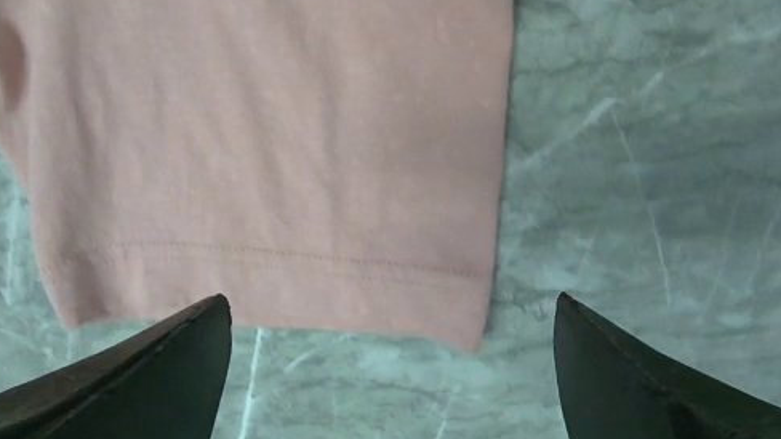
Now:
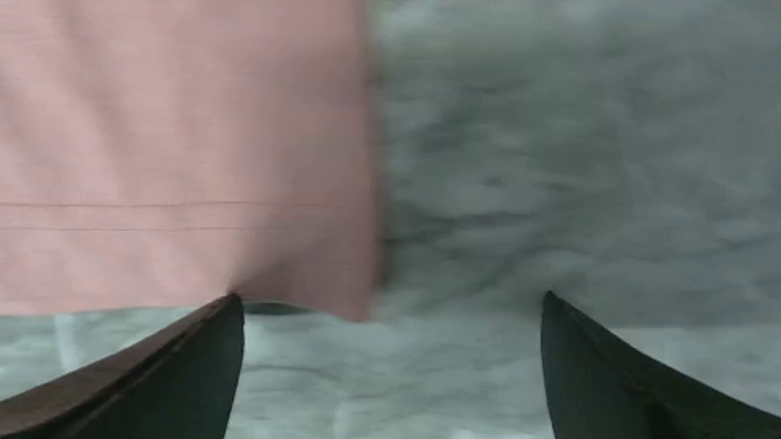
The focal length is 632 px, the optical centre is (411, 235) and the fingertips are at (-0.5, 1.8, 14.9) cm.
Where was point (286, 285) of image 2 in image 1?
[421, 324]
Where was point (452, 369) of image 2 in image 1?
[526, 404]
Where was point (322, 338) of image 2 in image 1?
[437, 368]
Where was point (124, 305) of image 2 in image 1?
[306, 326]
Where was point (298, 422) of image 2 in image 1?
[407, 434]
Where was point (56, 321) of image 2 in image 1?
[257, 334]
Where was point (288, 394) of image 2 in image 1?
[405, 411]
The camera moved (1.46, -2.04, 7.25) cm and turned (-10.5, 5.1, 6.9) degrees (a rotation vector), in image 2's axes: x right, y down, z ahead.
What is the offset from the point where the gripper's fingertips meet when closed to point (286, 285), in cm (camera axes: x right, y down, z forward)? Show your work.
Match in image 1: (421, 324)
Lens distortion: small
Corrected for the turn = (421, 324) rotated by (10.5, -5.1, -6.9) degrees = (368, 209)
Shift in x = 368 - 286 = 82 px
Pixels from centre = 368 - 411 = -43 px
Depth = (focal length · move right - pixels from centre · move ahead) / shift = (632 · 1.46 - (-43) · 7.25) / 82 = (922.72 - (-311.75)) / 82 = 1234.47 / 82 = 15.1 cm
Right of the camera = (x - centre x) · depth / focal length = (286 - 411) · 15.1 / 632 = -3.0 cm
Down from the camera = (y - centre y) · depth / focal length = (285 - 235) · 15.1 / 632 = 1.2 cm
From the fingertips = (right, down, depth) - fingertips = (-3.0, 1.2, 15.1) - (-0.5, 1.8, 14.9) = (-2.5, -0.6, 0.2) cm
Between the fingers? maybe
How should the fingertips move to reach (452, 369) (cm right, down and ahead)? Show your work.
Match in image 1: (526, 404)
Lens distortion: small
Corrected for the turn = (526, 404) rotated by (10.5, -5.1, -6.9) degrees = (478, 272)
Shift in y = 272 - 369 = -97 px
Pixels from centre = 272 - 235 = 37 px
Depth = (focal length · move down - pixels from centre · move ahead) / shift = (632 · (-2.04) - 37 · 7.25) / (-97) = (-1289.28 - 268.25) / (-97) = -1557.53 / (-97) = 16.1 cm
Right of the camera = (x - centre x) · depth / focal length = (452 - 411) · 16.1 / 632 = 1.0 cm
Down from the camera = (y - centre y) · depth / focal length = (369 - 235) · 16.1 / 632 = 3.4 cm
From the fingertips = (right, down, depth) - fingertips = (1.0, 3.4, 16.1) - (-0.5, 1.8, 14.9) = (1.5, 1.6, 1.2) cm
Between the fingers? no
